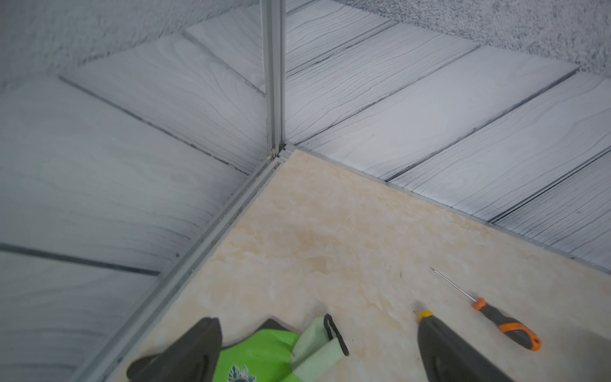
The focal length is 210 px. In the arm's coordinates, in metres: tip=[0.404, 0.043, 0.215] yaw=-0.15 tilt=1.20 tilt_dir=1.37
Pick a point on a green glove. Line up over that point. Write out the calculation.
Green glove: at (257, 347)
Where the gripper would land: (290, 371)
Gap right in the image ≈ -0.040 m
Gap up in the image ≈ 0.021 m
Image right, in the arm's axes = (cos(yaw), sin(yaw)) = (cos(-0.15), sin(-0.15)) = (0.989, -0.149)
Image up, in the arm's axes = (-sin(yaw), cos(yaw)) = (0.149, 0.989)
Move = gap right · image right + gap up · image up = -0.040 · (0.989, -0.149) + 0.021 · (0.149, 0.989) = (-0.036, 0.027) m
Target = tip + move = (0.404, 0.043) + (-0.036, 0.027) = (0.368, 0.070) m
Distance to move = √((-0.036)² + 0.027²) = 0.045 m
Lined up to begin with (within 0.02 m)? 0.045 ≥ 0.02, so no
